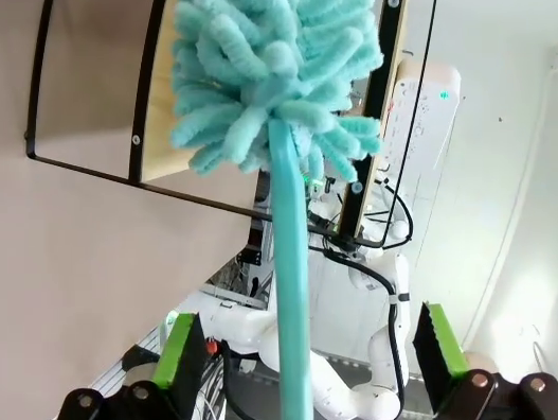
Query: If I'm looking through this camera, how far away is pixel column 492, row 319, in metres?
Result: about 3.289 metres
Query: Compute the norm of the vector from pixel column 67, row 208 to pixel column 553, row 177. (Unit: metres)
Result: about 3.340 metres
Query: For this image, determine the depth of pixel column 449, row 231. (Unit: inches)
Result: about 141.9 inches
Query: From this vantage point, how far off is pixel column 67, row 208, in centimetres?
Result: about 42.8 centimetres
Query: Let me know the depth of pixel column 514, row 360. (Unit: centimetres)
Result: about 258.6 centimetres
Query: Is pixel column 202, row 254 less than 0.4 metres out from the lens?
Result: no
